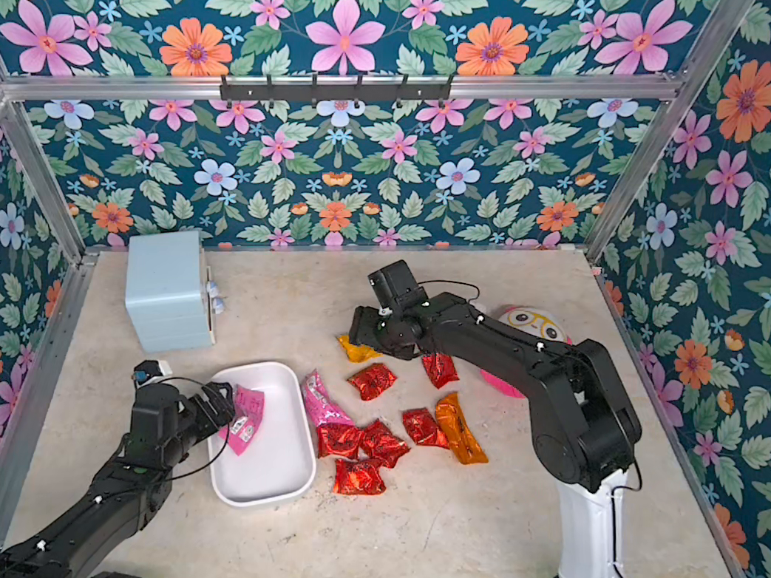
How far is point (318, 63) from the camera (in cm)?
92.7
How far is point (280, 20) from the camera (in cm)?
87.6
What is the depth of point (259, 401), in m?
0.972
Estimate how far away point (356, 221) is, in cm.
120.5
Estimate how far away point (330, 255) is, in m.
1.218
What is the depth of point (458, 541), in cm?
83.7
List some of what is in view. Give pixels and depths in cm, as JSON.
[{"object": "aluminium corner post", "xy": [717, 51], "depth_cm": 88.4}]
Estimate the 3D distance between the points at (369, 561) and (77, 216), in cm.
91.8
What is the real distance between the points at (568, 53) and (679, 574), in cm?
84.3
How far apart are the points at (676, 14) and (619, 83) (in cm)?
12.1
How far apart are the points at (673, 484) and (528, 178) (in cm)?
62.2
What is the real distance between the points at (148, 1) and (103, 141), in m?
0.291
